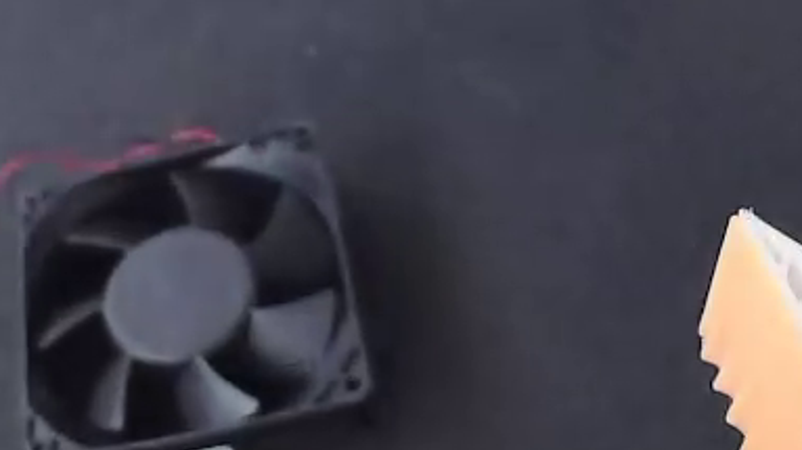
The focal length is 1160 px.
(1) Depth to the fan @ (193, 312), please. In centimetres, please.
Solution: about 30.2 cm
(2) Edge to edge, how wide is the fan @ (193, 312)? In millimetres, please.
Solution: about 89 mm
